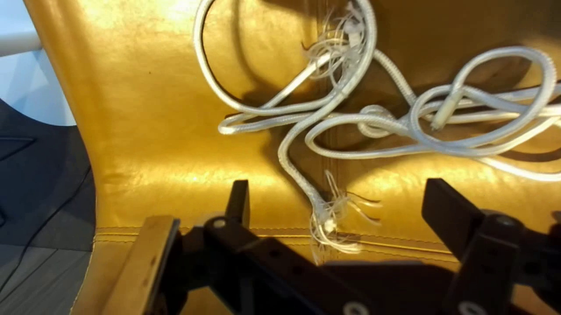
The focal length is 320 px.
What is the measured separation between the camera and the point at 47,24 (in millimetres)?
240

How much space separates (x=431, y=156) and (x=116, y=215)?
0.263m

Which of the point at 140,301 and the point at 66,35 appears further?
the point at 66,35

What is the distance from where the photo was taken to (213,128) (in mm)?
261

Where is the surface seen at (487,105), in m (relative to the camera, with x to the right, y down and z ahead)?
(0.135, -0.034, 0.209)

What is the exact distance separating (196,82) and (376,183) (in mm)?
161

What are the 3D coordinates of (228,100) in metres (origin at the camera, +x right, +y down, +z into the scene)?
(-0.039, -0.043, 0.244)

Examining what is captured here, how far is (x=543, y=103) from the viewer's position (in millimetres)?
181

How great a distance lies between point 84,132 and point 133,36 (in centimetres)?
9.6

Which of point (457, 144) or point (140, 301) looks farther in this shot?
point (457, 144)

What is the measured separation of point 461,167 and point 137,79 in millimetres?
254

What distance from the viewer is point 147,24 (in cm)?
23.3

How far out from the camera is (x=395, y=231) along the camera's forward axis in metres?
0.259

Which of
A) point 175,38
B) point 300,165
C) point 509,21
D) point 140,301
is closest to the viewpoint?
point 140,301

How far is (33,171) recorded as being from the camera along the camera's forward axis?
125.5 cm

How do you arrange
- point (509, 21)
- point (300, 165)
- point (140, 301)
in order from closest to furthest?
point (140, 301) < point (509, 21) < point (300, 165)

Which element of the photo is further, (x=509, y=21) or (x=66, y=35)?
(x=66, y=35)

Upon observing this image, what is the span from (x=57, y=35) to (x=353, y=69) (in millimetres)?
222

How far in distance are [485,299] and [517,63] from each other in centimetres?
18.8

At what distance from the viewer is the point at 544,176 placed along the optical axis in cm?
21.3

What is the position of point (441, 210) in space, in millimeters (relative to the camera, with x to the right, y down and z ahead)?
(72, 24, 144)

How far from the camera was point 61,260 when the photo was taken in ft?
4.547

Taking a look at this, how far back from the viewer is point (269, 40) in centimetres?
22.8
